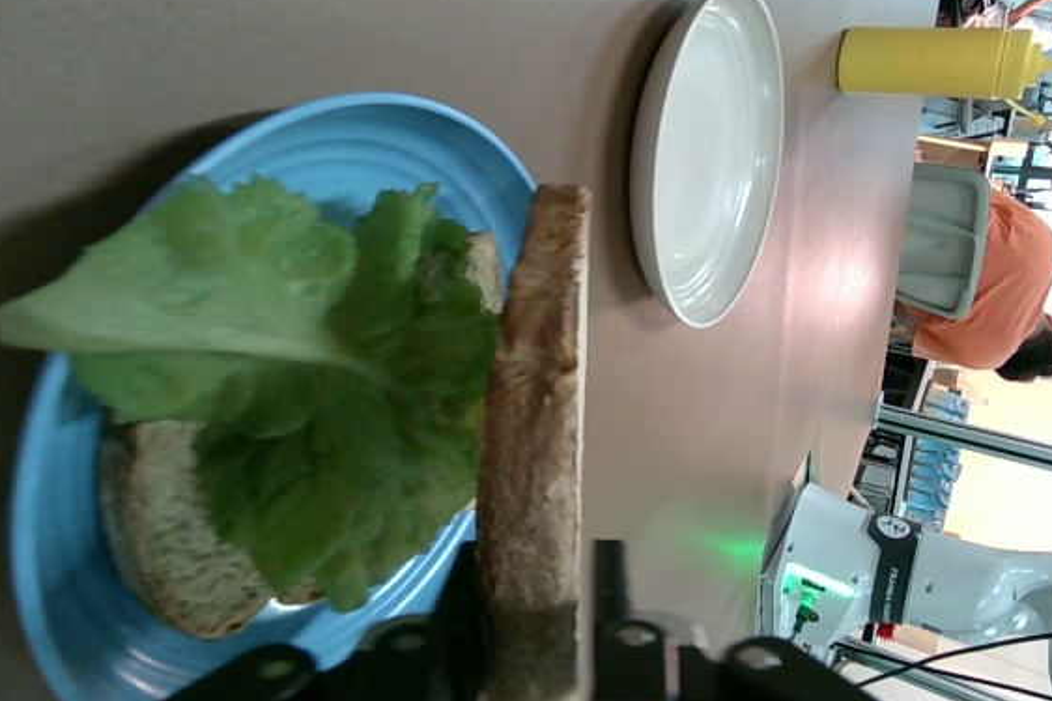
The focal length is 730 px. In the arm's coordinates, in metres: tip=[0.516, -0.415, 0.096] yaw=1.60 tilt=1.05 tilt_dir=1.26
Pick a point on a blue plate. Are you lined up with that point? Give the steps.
Blue plate: at (109, 660)
Going straight down, the gripper lands at: (347, 496)
Error right in the picture ~ -0.056 m
Error up in the picture ~ -0.021 m
Picture right, in the arm's axes = (cos(yaw), sin(yaw)) = (cos(1.60), sin(1.60)) = (-0.029, 1.000)
Picture up, in the arm's axes = (-sin(yaw), cos(yaw)) = (-1.000, -0.029)
Move = error right * picture right + error up * picture up = -0.056 * (-0.029, 1.000) + (-0.021) * (-1.000, -0.029) = (0.023, -0.055) m
Target = tip + move = (0.516, -0.415) + (0.023, -0.055) = (0.539, -0.470) m
Distance to move = sqrt(0.023**2 + (-0.055)**2) = 0.060 m
Lined up (within 0.02 m)? 0.060 >= 0.02, so no
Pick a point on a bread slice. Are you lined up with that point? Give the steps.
Bread slice: at (529, 488)
Going straight down, the gripper lands at: (347, 496)
Error right in the picture ~ -0.019 m (measured in the arm's xy plane; from this camera angle, the point appears right of the landing spot)
Error up in the picture ~ 0.043 m
Picture right, in the arm's axes = (cos(yaw), sin(yaw)) = (cos(1.60), sin(1.60)) = (-0.029, 1.000)
Picture up, in the arm's axes = (-sin(yaw), cos(yaw)) = (-1.000, -0.029)
Move = error right * picture right + error up * picture up = -0.019 * (-0.029, 1.000) + 0.043 * (-1.000, -0.029) = (-0.042, -0.020) m
Target = tip + move = (0.516, -0.415) + (-0.042, -0.020) = (0.474, -0.435) m
Distance to move = sqrt((-0.042)**2 + (-0.020)**2) = 0.047 m
Lined up (within 0.02 m)? 0.047 >= 0.02, so no
